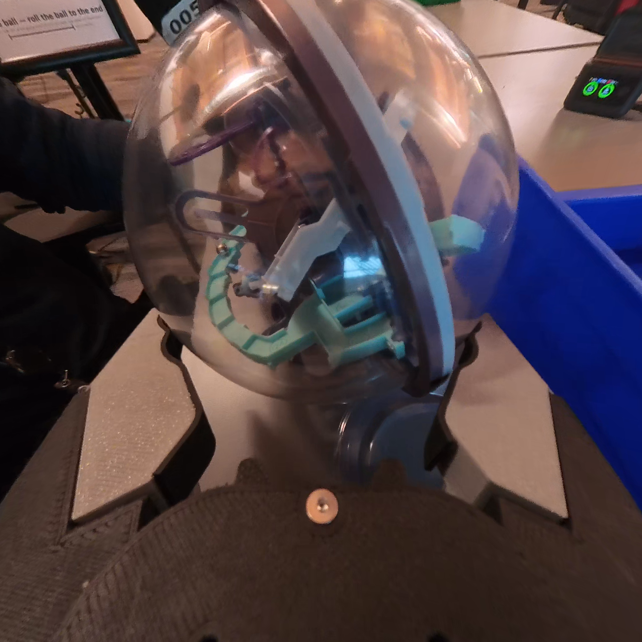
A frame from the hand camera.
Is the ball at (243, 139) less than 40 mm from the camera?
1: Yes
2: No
2
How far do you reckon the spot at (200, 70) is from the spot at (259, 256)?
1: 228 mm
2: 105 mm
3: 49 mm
3
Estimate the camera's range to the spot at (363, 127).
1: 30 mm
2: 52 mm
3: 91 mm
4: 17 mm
2
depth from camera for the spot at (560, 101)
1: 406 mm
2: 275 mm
1
